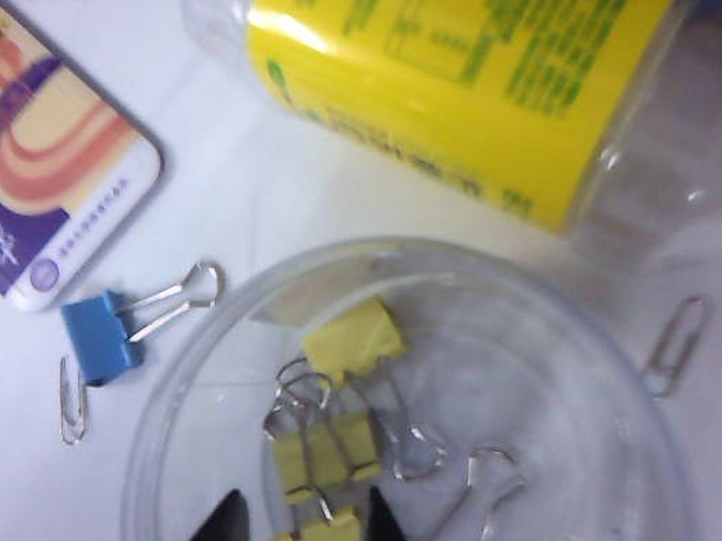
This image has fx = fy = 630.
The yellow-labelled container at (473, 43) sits 12.8 centimeters from the camera.
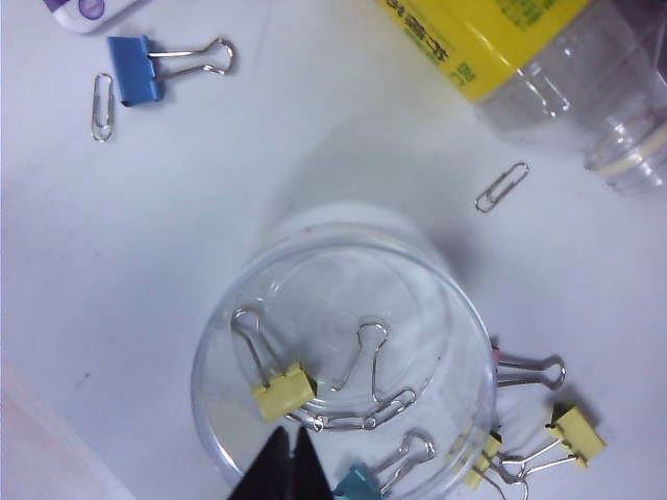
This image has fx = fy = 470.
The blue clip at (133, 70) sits 19.2 centimeters from the camera.
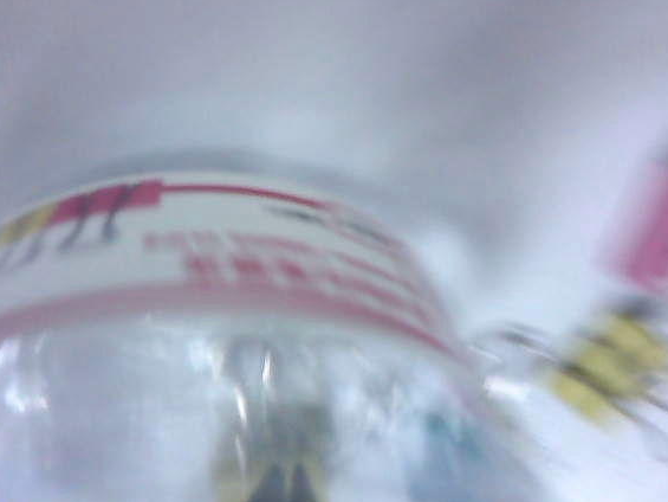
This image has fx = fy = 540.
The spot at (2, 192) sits 8.6 centimeters from the camera.
